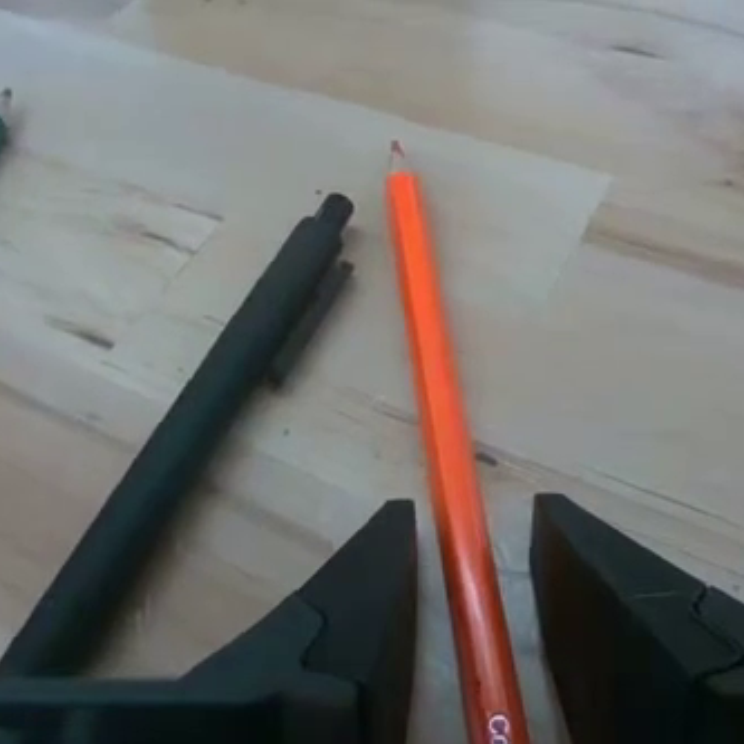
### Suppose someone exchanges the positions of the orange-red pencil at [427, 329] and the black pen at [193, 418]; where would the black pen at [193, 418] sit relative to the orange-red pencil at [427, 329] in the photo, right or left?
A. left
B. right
B

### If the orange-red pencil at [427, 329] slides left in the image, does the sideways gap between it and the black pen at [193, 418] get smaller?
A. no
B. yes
B

